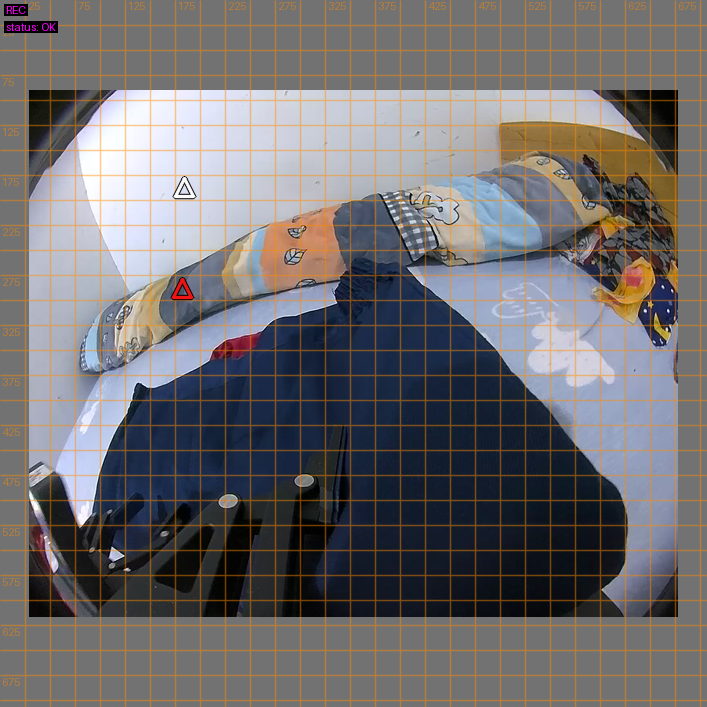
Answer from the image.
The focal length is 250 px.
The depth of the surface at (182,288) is 0.443 meters.
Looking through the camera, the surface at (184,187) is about 0.600 meters away.
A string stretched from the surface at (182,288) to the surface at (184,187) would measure 0.619 meters.
